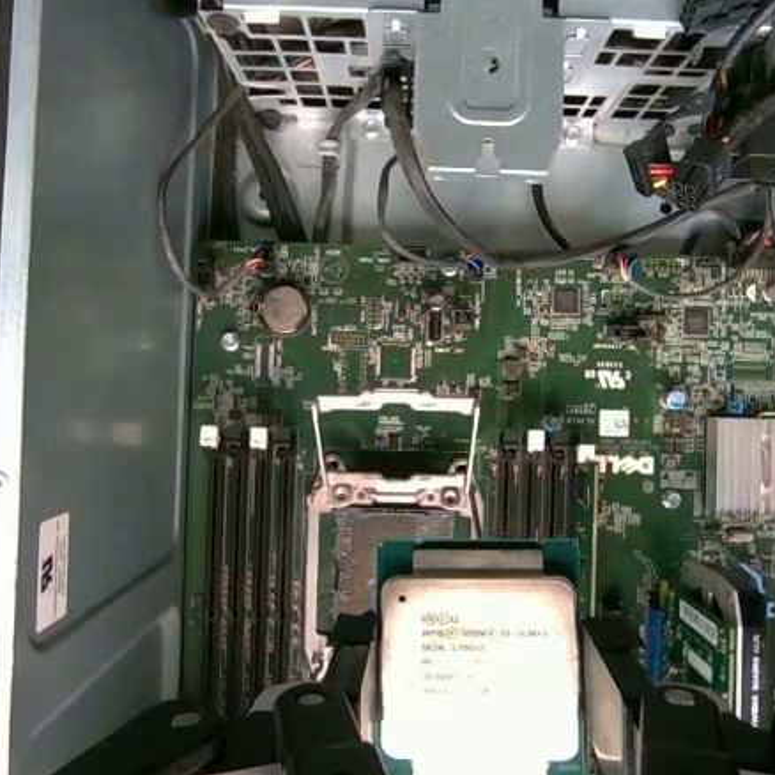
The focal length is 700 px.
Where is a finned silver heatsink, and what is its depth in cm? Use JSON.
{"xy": [761, 457], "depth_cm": 30.0}
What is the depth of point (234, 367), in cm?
30.5
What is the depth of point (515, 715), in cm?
14.4
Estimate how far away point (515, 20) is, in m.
0.229
